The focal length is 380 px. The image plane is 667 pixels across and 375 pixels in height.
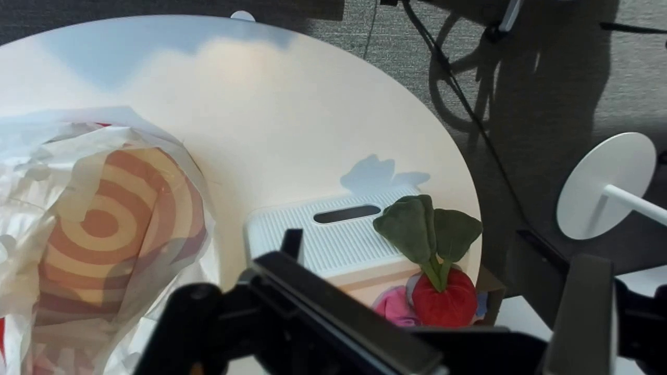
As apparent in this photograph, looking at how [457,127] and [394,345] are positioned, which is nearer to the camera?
[394,345]

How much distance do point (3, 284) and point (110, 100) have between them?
21.6cm

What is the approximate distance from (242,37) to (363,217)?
28.4 cm

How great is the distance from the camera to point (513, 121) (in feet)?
5.164

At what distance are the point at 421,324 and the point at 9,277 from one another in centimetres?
45.1

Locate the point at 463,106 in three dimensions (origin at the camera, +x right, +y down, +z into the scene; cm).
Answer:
(49.9, -32.4, 149.2)

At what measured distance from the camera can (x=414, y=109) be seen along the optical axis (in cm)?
55.8

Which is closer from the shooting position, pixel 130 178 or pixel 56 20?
pixel 130 178

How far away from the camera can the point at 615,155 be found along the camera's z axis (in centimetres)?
175.5

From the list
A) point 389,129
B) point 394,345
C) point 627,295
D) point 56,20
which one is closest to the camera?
point 394,345

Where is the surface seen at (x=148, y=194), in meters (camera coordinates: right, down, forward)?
(-0.245, 0.006, 0.501)

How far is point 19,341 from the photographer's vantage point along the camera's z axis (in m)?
0.377

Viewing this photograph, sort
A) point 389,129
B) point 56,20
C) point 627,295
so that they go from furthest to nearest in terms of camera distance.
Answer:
point 56,20, point 389,129, point 627,295

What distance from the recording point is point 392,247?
489mm

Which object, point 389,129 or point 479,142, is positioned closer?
point 389,129

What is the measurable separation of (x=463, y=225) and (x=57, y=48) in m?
0.506

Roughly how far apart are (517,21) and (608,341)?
1.584 m

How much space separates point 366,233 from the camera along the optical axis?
0.517 meters

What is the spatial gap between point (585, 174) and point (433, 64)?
958mm

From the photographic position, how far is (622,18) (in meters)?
1.494

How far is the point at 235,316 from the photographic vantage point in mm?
106

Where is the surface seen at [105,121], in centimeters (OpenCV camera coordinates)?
(-27.0, -8.0, 44.9)

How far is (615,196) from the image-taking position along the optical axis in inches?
70.41
